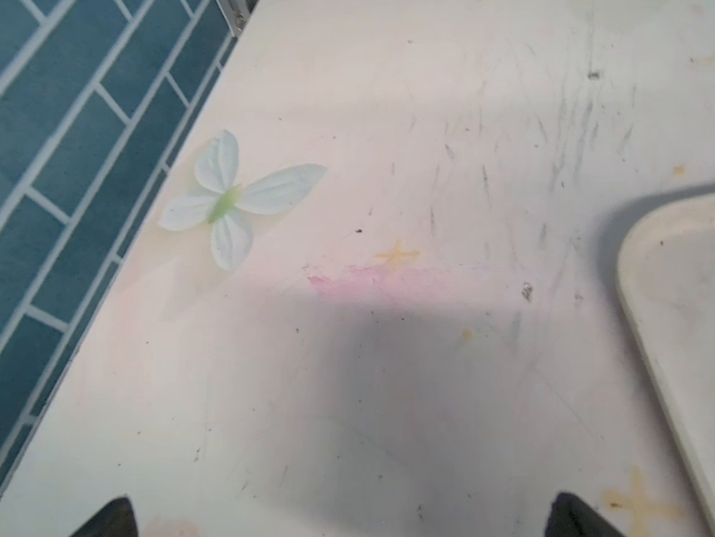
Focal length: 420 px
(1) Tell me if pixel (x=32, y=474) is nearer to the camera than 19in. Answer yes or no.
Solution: Yes
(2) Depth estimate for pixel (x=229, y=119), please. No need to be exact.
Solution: About 13in
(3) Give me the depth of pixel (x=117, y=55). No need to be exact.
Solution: About 13in
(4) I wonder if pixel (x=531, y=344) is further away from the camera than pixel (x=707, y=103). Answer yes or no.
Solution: No
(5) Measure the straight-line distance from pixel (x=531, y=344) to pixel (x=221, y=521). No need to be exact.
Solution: About 6in
